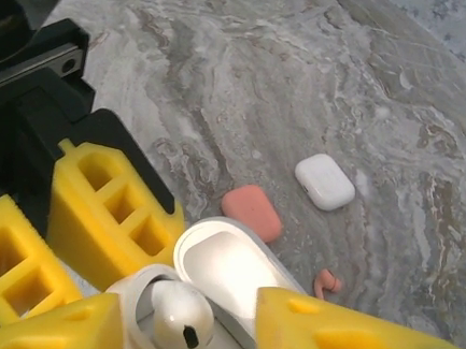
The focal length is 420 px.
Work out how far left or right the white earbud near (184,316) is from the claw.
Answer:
left: 0.001 meters
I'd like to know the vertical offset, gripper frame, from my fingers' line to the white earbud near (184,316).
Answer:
down: 0.002 meters
